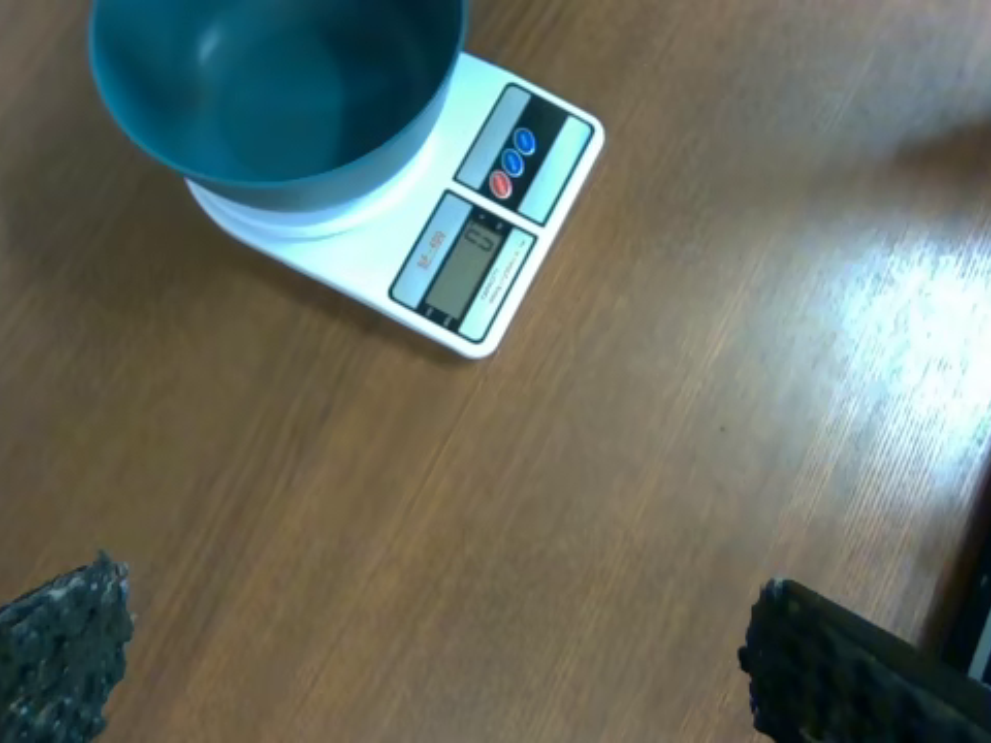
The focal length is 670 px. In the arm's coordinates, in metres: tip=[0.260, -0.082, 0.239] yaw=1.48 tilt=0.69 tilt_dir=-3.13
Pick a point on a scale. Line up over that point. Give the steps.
Scale: at (432, 248)
Spot straight below the gripper: (486, 552)
Gap right in the image ≈ -0.027 m
Gap up in the image ≈ 0.155 m
Image right, in the arm's axes = (cos(yaw), sin(yaw)) = (cos(1.48), sin(1.48)) = (0.091, 0.996)
Image up, in the arm's axes = (-sin(yaw), cos(yaw)) = (-0.996, 0.091)
Move = gap right × image right + gap up × image up = -0.027 × (0.091, 0.996) + 0.155 × (-0.996, 0.091) = (-0.157, -0.013) m
New position = tip + move = (0.260, -0.082) + (-0.157, -0.013) = (0.103, -0.095) m
Distance to move = √((-0.157)² + (-0.013)²) = 0.158 m
Lined up before the move (within 0.02 m)? 0.158 ≥ 0.02, so no
